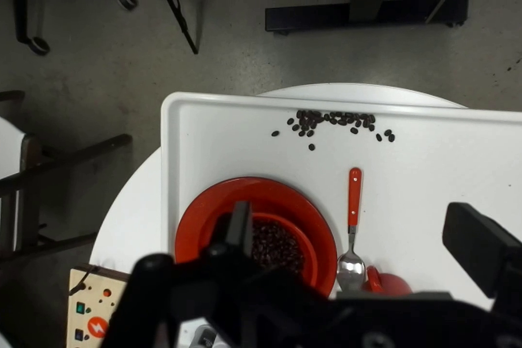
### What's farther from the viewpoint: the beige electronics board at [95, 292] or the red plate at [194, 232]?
The beige electronics board is the more distant one.

